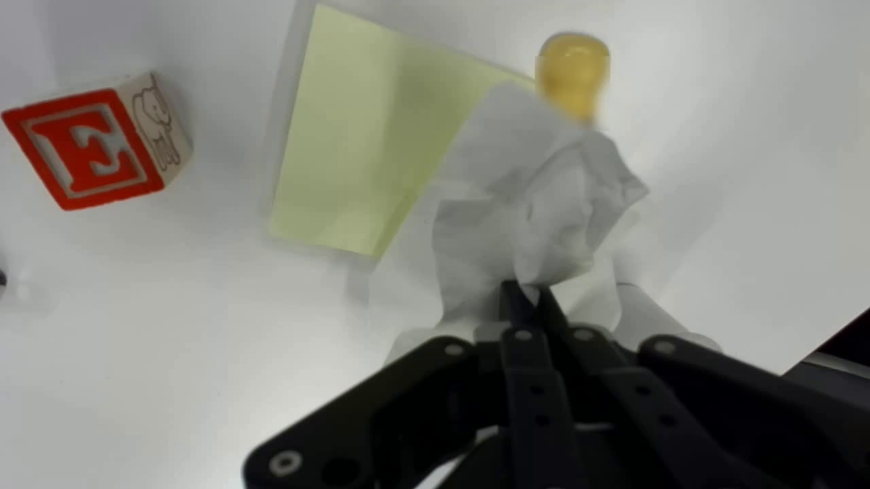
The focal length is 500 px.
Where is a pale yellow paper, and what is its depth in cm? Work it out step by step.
Pixel: (394, 89)
Opposite edges: (352, 251), (425, 43)
Span in the image = sqrt((425 - 352)**2 + (251 - 43)**2) = 220 px
Actual span ~ 7.8 cm
Distance = focal length * actual span / span in the image = 500 * 7.8 / 220 = 17.7 cm
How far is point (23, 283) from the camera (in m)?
0.18
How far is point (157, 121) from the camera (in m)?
0.15
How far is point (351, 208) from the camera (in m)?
0.18
